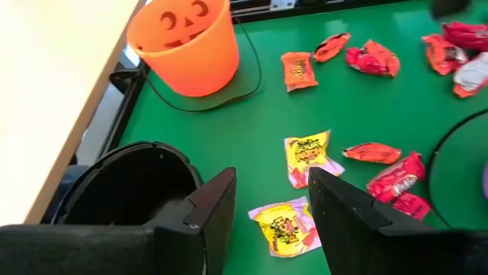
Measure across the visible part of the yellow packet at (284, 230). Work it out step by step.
Physical size ≈ 6.6 cm
Edges: (276, 203), (293, 256)
Size in the image = √((293 - 276)² + (256 - 203)²) = 56 px
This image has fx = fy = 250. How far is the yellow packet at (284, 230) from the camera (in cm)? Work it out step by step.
Depth = focal length × physical size / size in the image = 250 × 6.6 / 56 = 29.5 cm
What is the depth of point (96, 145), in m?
0.477
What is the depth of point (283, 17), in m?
0.532
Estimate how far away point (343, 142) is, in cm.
36.2
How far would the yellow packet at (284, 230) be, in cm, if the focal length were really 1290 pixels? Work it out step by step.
Depth = focal length × physical size / size in the image = 1290 × 6.6 / 56 = 152.0 cm
